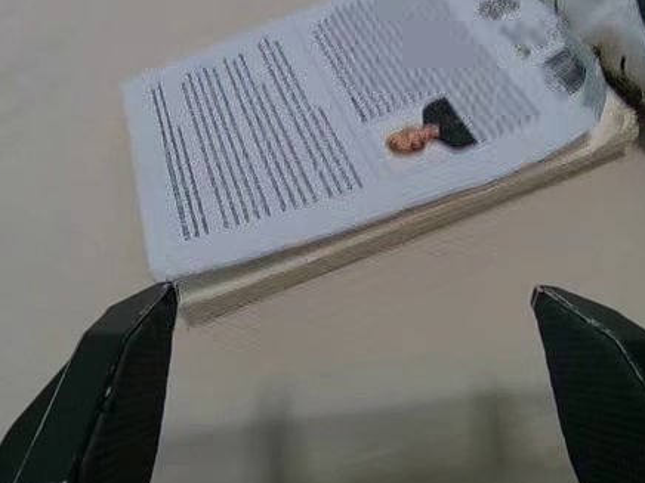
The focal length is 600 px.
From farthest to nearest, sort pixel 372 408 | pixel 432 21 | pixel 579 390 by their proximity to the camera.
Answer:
1. pixel 432 21
2. pixel 372 408
3. pixel 579 390

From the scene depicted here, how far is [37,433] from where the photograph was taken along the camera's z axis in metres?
0.07

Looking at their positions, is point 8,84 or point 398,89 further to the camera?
point 8,84

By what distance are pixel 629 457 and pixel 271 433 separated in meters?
0.17

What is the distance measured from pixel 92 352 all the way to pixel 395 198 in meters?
0.18

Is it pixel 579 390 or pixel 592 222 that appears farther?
pixel 592 222

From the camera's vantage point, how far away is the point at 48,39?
372mm

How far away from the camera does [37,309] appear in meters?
0.26

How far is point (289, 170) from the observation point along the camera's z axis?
10.25 inches

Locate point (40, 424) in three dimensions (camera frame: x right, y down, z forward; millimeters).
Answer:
(-33, 22, 71)

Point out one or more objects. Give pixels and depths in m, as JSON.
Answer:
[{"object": "book", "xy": [367, 145], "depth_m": 0.260}]

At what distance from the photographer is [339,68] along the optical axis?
29.1 centimetres

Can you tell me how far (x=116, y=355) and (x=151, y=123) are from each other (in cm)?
23.3

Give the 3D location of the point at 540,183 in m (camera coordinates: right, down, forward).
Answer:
(0.092, -0.024, 0.255)

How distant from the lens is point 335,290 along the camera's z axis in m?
0.25

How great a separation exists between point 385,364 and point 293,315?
4.2 centimetres

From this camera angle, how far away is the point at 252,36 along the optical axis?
1.055ft

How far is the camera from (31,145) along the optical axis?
32.1cm
